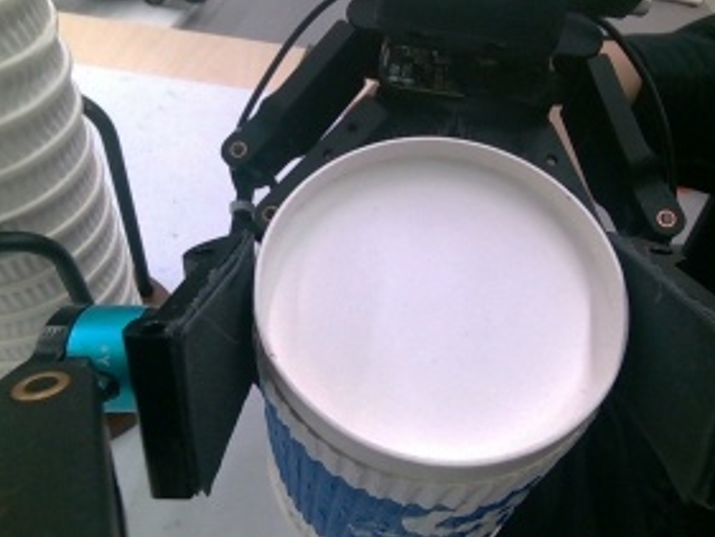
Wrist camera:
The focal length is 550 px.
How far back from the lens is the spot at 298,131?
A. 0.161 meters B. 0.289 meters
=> A.
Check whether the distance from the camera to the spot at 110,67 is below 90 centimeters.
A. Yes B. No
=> A.
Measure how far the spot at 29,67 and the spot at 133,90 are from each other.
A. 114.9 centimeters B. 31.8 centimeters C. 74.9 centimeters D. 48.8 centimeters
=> B.
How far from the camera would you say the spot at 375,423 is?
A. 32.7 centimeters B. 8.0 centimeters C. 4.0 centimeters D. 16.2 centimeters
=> B.
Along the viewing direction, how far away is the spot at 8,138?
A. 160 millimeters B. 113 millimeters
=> A.
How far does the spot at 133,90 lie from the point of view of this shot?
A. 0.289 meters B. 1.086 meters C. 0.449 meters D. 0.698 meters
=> C.
